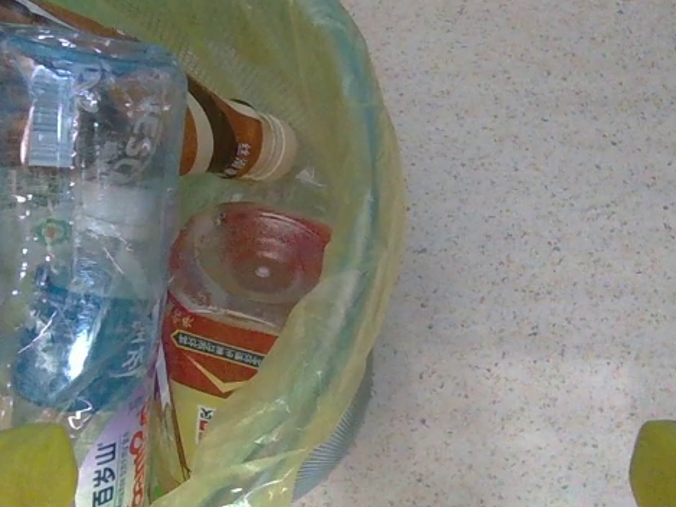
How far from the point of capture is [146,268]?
0.547 feet

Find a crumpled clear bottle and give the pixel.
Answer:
(67, 206)

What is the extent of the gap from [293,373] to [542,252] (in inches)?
13.39

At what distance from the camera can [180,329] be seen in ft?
0.62

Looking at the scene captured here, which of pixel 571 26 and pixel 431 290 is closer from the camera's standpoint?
pixel 431 290

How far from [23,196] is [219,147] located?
0.310 feet

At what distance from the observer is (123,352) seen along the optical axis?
0.537 ft

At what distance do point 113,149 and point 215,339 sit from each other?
71 mm

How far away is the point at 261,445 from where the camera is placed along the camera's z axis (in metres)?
0.13

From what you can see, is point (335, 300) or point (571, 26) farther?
point (571, 26)

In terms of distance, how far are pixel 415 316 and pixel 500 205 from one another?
114 millimetres

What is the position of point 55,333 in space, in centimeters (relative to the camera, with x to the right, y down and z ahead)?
(-7.6, 2.2, 15.2)

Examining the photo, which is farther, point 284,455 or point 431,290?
point 431,290

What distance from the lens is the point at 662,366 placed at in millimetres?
385

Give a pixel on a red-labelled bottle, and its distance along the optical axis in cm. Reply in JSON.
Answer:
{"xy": [232, 321], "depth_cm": 19.1}

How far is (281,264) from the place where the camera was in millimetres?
209

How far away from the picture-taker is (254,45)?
0.751 feet

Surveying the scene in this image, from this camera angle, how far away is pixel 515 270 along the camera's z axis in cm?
42.6

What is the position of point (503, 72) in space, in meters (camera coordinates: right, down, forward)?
(0.147, -0.160, 0.493)
